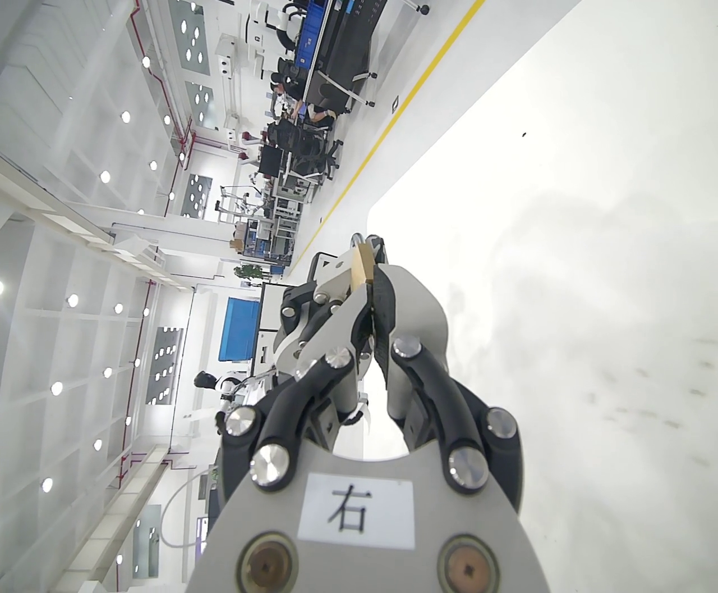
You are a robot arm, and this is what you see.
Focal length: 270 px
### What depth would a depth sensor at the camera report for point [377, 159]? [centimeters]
254

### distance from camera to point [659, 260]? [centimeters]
16

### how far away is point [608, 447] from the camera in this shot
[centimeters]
18

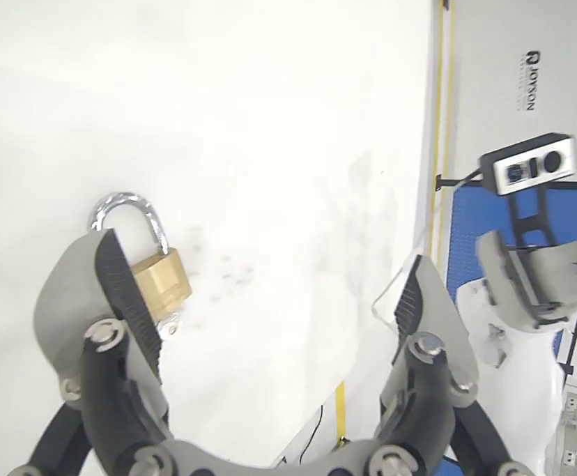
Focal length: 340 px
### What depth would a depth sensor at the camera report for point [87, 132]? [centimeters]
16

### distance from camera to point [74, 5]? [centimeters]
14

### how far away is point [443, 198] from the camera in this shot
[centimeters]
292

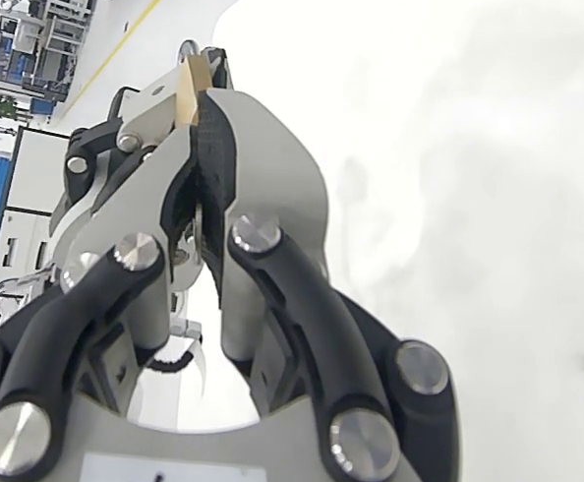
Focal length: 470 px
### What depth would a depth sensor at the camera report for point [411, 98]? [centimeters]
33

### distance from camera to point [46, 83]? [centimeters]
467

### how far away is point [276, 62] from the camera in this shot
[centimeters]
47

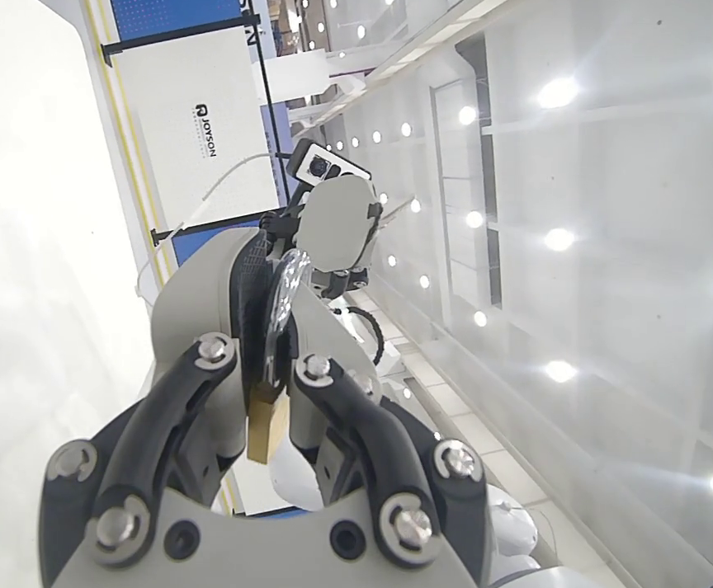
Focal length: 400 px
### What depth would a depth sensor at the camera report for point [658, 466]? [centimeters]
763

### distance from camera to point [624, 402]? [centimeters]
784

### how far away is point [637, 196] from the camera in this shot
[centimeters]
672

